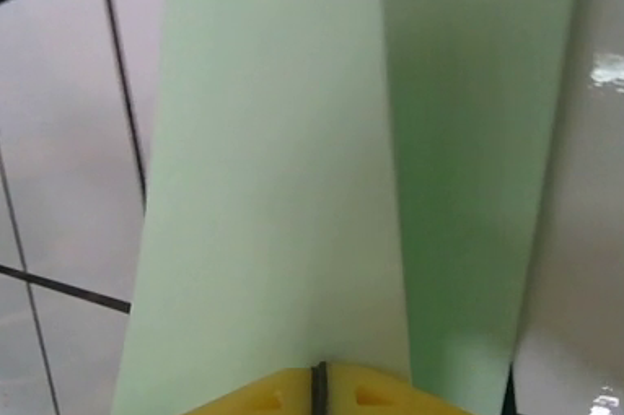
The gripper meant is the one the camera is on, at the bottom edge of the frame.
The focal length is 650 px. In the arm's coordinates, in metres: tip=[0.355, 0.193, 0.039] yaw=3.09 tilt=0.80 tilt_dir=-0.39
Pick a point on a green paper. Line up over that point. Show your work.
Green paper: pixel (478, 33)
Going straight down, the gripper lands at: (433, 333)
Error right in the picture ≈ 0.007 m
Error up in the picture ≈ 0.051 m
Picture right, in the arm's axes = (cos(yaw), sin(yaw)) = (cos(3.09), sin(3.09)) = (-0.999, 0.052)
Picture up, in the arm's axes = (-sin(yaw), cos(yaw)) = (-0.052, -0.999)
Move = error right · picture right + error up · picture up = 0.007 · (-0.999, 0.052) + 0.051 · (-0.052, -0.999) = (-0.010, -0.051) m
Target = tip + move = (0.355, 0.193) + (-0.010, -0.051) = (0.345, 0.142) m
Distance to move = √((-0.010)² + (-0.051)²) = 0.052 m
Lined up before moving (within 0.02 m)? 0.052 ≥ 0.02, so no
